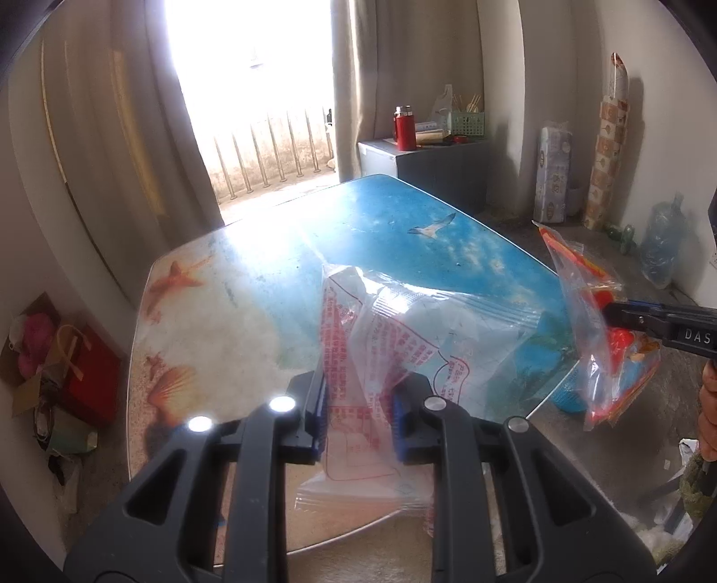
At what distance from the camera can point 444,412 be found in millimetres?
73

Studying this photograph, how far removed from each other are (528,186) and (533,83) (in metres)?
0.57

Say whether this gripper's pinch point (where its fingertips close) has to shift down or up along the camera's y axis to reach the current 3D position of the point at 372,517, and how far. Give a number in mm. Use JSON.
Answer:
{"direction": "down", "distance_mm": 140}

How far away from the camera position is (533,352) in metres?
0.24

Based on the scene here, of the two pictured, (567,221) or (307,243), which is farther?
(567,221)

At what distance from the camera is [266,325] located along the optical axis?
1.034ft

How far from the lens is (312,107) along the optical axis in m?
1.83

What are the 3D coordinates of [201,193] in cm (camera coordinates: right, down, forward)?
(-61.7, -35.8, 89.8)

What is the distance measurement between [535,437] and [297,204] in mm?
576

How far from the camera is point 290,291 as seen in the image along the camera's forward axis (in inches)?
13.96

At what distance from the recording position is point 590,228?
115.6 cm

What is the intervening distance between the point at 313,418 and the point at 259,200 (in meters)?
2.04

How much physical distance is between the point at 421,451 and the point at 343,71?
136.3 centimetres

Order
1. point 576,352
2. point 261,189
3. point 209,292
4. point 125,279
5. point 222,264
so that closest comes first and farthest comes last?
point 576,352, point 209,292, point 222,264, point 125,279, point 261,189

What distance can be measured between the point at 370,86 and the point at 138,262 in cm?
130.4

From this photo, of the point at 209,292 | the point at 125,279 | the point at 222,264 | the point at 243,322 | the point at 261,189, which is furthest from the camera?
the point at 261,189

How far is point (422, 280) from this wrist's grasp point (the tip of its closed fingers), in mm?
228

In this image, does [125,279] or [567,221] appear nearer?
[125,279]

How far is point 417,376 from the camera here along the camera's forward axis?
9.8cm

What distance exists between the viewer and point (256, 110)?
1.66 m

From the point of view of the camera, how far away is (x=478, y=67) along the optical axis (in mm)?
998

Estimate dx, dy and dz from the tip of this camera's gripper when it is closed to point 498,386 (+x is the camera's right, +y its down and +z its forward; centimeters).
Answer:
(13.0, 5.9, 9.3)

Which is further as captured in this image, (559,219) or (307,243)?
(559,219)

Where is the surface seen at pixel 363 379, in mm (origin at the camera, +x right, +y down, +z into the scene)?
(1, 35, 101)

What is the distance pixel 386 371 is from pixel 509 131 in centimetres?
147.3

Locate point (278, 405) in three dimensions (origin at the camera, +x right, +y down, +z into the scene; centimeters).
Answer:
(-2.5, 3.6, 7.6)

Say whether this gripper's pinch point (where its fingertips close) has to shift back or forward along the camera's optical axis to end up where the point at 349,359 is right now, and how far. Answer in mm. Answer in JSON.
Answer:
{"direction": "back", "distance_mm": 27}
